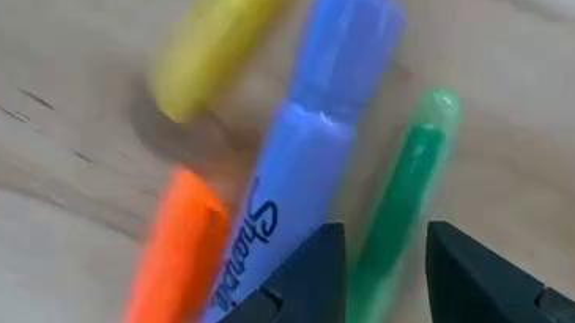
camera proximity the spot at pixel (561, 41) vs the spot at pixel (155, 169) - the spot at pixel (561, 41)
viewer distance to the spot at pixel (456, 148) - 4.2 inches
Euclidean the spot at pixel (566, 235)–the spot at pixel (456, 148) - 1.2 inches
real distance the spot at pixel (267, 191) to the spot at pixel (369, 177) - 0.9 inches
